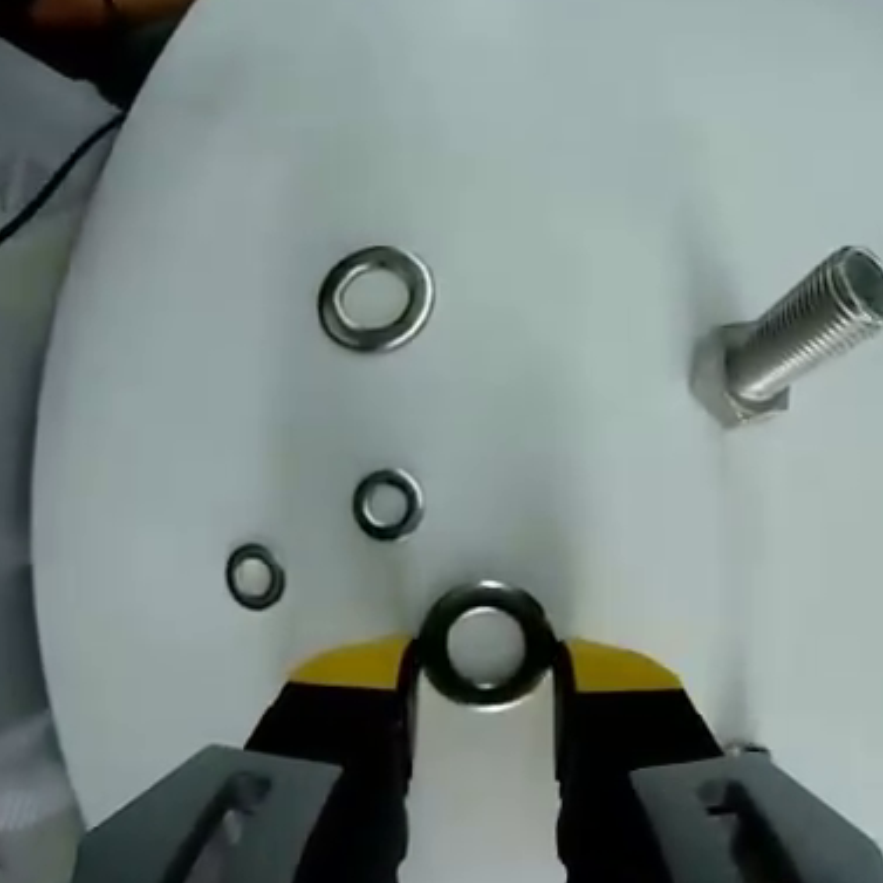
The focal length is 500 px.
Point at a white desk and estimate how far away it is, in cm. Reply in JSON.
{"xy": [591, 87], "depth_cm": 16.4}
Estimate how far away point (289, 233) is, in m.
0.151
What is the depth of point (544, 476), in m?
0.131
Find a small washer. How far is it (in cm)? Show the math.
Location: (387, 502)
Edges: (352, 504), (422, 504)
Apparent span = 422 - 352 = 70 px
Physical span: about 1.9 cm
Depth = focal length * physical span / apparent span = 500 * 1.9 / 70 = 13.6 cm
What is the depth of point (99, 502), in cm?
13.2
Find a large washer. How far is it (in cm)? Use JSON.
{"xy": [486, 605], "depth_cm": 12.3}
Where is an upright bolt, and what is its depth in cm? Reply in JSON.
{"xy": [790, 338], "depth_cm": 9.4}
